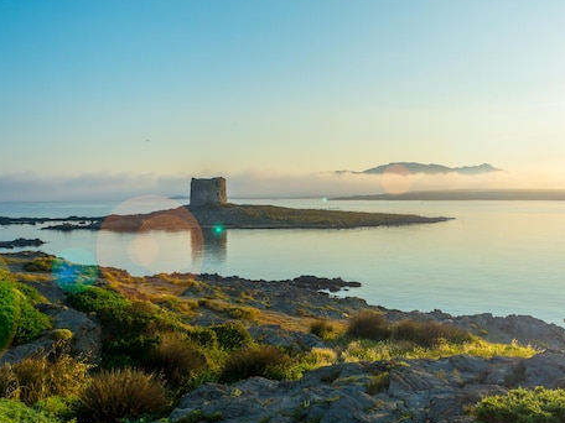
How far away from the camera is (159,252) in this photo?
78.8 m

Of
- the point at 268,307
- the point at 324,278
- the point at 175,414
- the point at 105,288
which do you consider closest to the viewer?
the point at 175,414

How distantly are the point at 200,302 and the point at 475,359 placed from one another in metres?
17.1

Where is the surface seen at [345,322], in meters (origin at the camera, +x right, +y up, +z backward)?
(3.34, -5.89, -27.97)

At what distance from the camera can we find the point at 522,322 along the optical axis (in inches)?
1119

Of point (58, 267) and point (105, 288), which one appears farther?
point (58, 267)

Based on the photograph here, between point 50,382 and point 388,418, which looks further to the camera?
point 50,382

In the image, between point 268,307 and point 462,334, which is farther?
point 268,307

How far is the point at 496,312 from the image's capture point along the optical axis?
119ft

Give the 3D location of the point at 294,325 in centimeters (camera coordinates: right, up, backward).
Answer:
(59, -554, -2561)

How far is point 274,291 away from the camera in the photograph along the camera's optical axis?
42.1 metres

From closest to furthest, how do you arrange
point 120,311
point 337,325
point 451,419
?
1. point 451,419
2. point 120,311
3. point 337,325

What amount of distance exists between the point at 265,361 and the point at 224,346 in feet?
9.49

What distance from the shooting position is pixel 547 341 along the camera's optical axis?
84.9ft

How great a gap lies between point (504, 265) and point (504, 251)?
45.2 ft

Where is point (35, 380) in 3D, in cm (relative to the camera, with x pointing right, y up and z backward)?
(-503, -346, -1126)

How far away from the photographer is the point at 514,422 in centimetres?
555

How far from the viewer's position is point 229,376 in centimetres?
1355

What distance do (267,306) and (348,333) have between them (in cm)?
1141

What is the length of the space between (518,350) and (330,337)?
7.16 metres

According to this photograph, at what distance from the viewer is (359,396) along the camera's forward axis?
952cm

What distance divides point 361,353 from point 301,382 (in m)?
5.94

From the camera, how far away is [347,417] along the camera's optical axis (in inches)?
343
